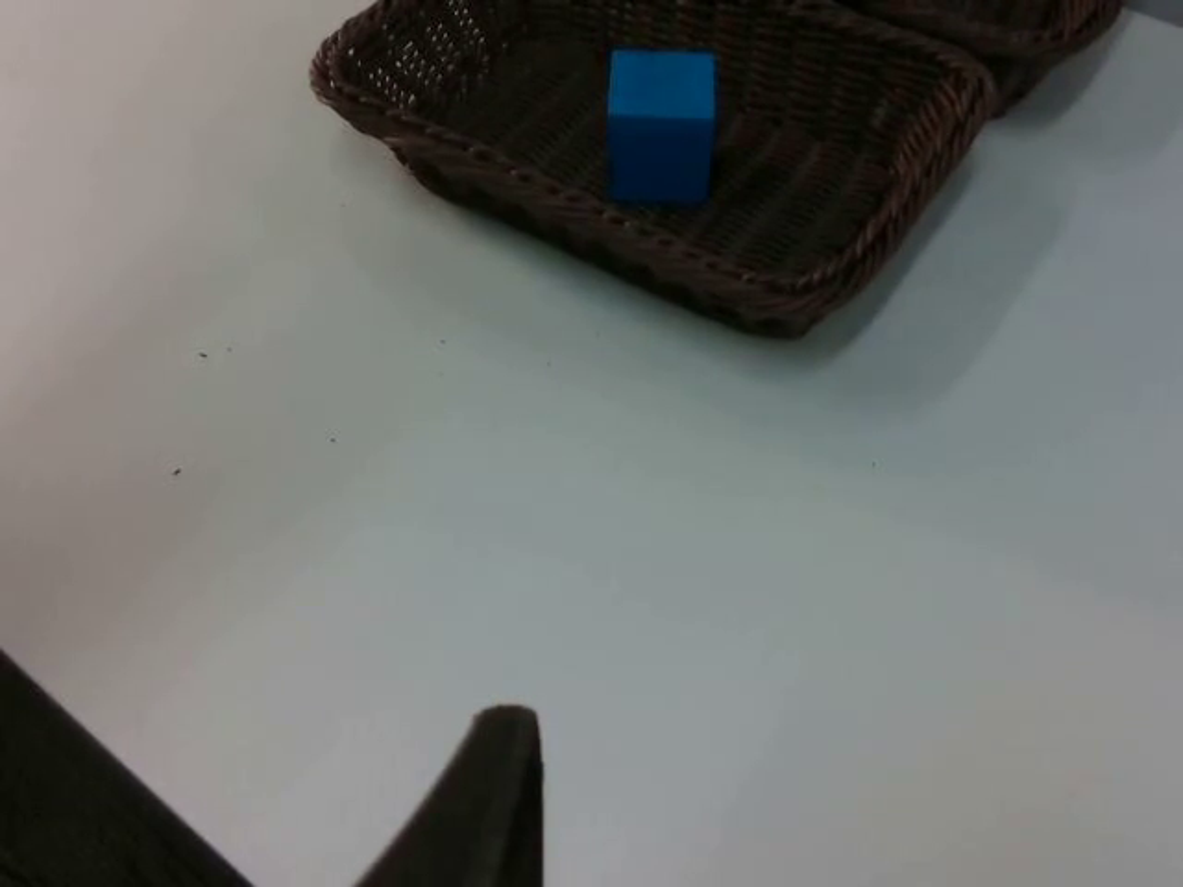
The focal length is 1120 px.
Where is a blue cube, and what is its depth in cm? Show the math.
Position in the image: (658, 91)
Opposite edges: (662, 50), (662, 202)
Apparent size = 202 - 50 = 152 px
Real size ≈ 6.9 cm
Depth = focal length × real size / apparent size = 1120 × 6.9 / 152 = 50.8 cm
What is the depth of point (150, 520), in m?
0.46
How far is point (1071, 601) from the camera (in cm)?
43.0
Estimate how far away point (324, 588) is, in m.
0.44
